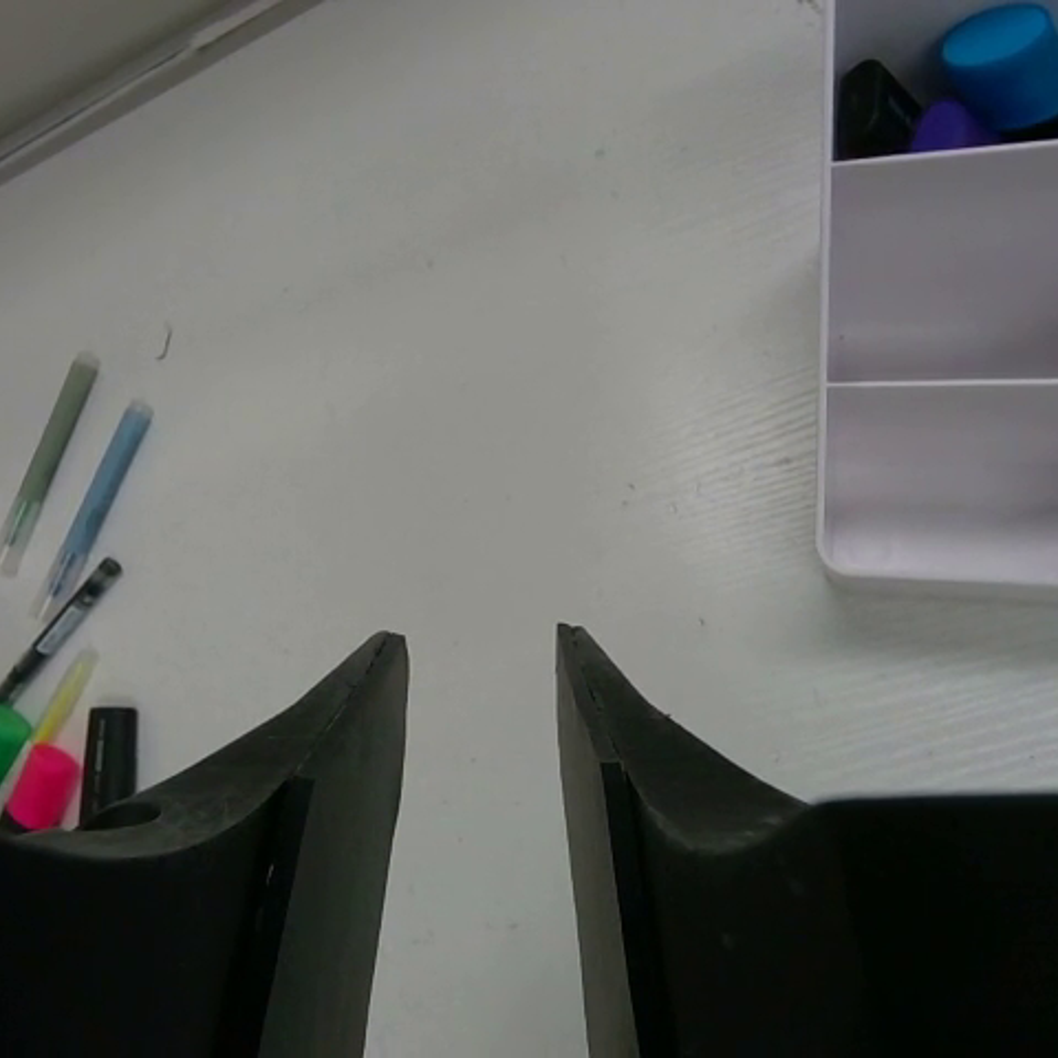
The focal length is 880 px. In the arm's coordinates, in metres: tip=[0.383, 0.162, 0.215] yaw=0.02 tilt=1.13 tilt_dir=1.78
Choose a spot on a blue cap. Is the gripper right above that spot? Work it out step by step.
Blue cap: pixel (1015, 76)
Going straight down, the gripper lands at: (689, 690)
Error right in the image ~ 0.110 m
Error up in the image ~ 0.145 m
Image right, in the arm's axes = (cos(yaw), sin(yaw)) = (cos(0.02), sin(0.02)) = (1.000, 0.020)
Image up, in the arm's axes = (-sin(yaw), cos(yaw)) = (-0.020, 1.000)
Move = error right * image right + error up * image up = 0.110 * (1.000, 0.020) + 0.145 * (-0.020, 1.000) = (0.107, 0.147) m
Target = tip + move = (0.383, 0.162) + (0.107, 0.147) = (0.490, 0.309) m
Distance to move = sqrt(0.107**2 + 0.147**2) = 0.182 m
Lined up (within 0.02 m)? 0.182 >= 0.02, so no
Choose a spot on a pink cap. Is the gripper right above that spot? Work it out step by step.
Pink cap: pixel (45, 787)
Going straight down, the gripper lands at: (689, 690)
Error right in the image ~ -0.298 m
Error up in the image ~ -0.039 m
Image right, in the arm's axes = (cos(yaw), sin(yaw)) = (cos(0.02), sin(0.02)) = (1.000, 0.020)
Image up, in the arm's axes = (-sin(yaw), cos(yaw)) = (-0.020, 1.000)
Move = error right * image right + error up * image up = -0.298 * (1.000, 0.020) + (-0.039) * (-0.020, 1.000) = (-0.297, -0.045) m
Target = tip + move = (0.383, 0.162) + (-0.297, -0.045) = (0.086, 0.117) m
Distance to move = sqrt((-0.297)**2 + (-0.045)**2) = 0.300 m
Lined up (within 0.02 m)? 0.300 >= 0.02, so no
